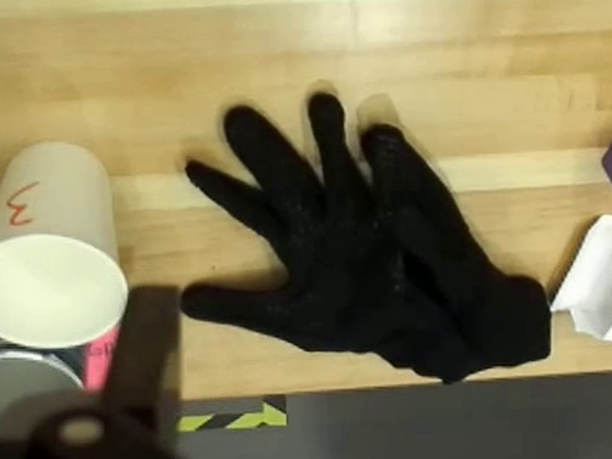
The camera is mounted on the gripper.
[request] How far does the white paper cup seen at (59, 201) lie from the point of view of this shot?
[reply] Around 51.3 cm.
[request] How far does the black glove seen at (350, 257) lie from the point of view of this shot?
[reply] Around 59.5 cm.
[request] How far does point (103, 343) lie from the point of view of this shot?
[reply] Around 67.3 cm.
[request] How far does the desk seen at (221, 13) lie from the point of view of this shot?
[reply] Around 52.4 cm.
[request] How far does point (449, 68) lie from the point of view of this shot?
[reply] Around 56.3 cm.
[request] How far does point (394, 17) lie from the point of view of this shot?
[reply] Around 53.8 cm.
